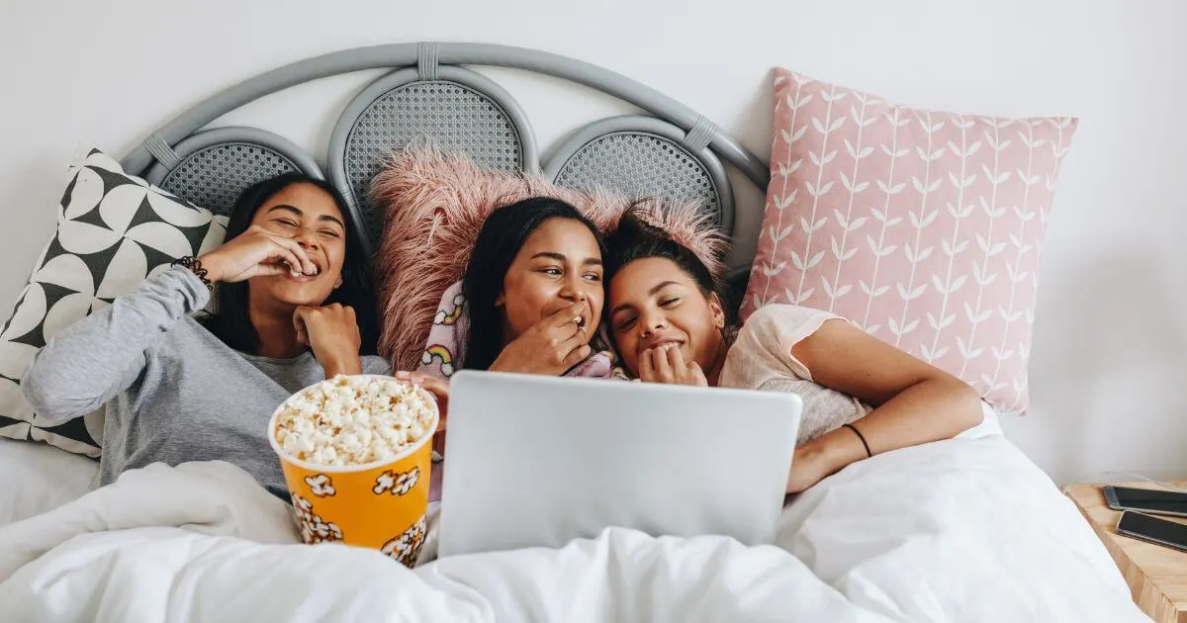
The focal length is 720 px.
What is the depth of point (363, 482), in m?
0.898
